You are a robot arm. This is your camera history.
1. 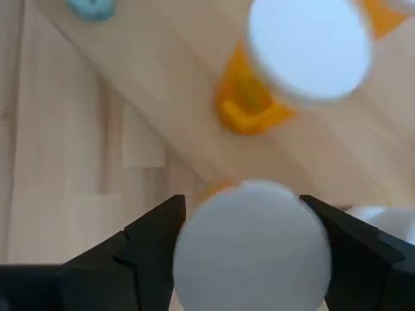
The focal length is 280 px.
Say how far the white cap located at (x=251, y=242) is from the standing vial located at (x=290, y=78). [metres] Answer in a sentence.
I get 0.051 metres.

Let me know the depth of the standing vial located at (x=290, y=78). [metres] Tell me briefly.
About 0.087 metres from the camera.

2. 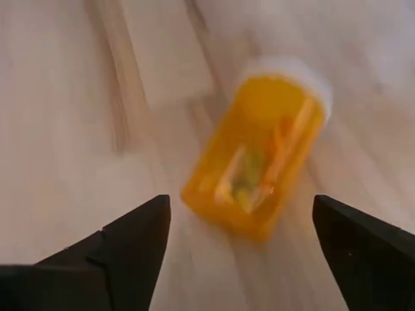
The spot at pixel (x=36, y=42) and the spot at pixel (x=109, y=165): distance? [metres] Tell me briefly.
Around 0.119 metres.

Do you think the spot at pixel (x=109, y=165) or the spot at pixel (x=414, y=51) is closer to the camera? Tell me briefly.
the spot at pixel (x=109, y=165)

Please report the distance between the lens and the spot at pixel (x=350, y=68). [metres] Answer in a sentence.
I'd estimate 0.178 metres.

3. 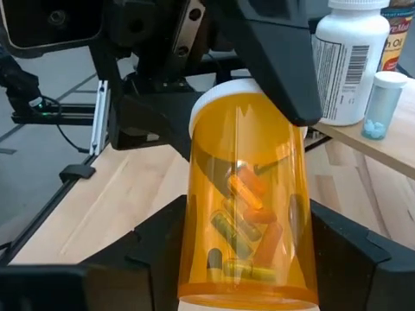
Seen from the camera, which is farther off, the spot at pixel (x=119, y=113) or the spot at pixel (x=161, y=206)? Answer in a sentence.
The spot at pixel (x=161, y=206) is farther.

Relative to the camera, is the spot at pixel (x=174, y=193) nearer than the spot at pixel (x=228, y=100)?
No

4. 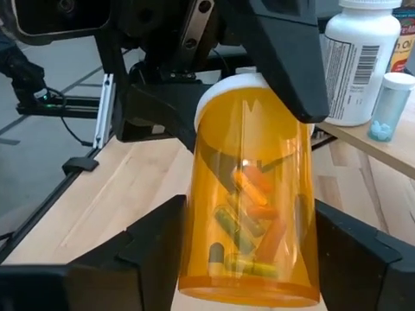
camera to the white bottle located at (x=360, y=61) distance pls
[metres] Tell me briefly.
0.246 metres, roughly.

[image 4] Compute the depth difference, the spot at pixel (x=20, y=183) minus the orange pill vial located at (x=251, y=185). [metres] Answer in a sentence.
The gap is 1.736 metres.

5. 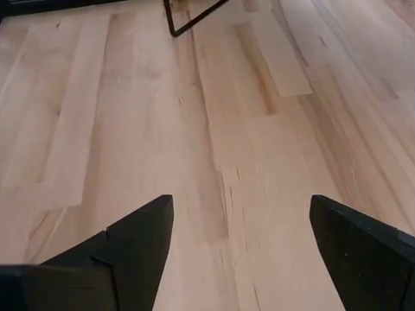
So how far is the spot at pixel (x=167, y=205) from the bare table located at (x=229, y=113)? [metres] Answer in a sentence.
That's roughly 0.251 metres.

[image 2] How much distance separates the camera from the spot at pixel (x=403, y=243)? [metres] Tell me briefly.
Approximately 0.065 metres.

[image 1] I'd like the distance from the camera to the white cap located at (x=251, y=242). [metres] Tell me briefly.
Looks like 0.077 metres.

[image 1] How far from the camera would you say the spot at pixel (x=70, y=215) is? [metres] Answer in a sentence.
Its depth is about 0.263 metres.

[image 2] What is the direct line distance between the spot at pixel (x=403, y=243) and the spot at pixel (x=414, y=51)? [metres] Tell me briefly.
roughly 0.178 metres

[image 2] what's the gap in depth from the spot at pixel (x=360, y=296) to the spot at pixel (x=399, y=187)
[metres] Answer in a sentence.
Depth difference is 0.063 metres.

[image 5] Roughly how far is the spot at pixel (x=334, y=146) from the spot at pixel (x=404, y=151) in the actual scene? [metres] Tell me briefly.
approx 0.071 metres

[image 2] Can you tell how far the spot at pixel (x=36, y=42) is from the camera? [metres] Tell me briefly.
0.201 metres from the camera.

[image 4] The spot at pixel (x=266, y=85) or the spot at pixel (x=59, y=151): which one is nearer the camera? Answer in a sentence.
The spot at pixel (x=266, y=85) sits closer.

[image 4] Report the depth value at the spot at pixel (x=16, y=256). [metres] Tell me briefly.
About 0.363 metres from the camera.

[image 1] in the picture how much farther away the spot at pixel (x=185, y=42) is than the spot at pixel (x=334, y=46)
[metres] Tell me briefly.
Approximately 0.061 metres.

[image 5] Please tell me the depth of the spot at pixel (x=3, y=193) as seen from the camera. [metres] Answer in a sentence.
It's about 0.300 metres away.

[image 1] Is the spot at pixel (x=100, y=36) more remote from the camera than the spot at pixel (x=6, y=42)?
No

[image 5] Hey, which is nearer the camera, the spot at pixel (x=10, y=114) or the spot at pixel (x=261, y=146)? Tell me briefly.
The spot at pixel (x=261, y=146), by the look of it.

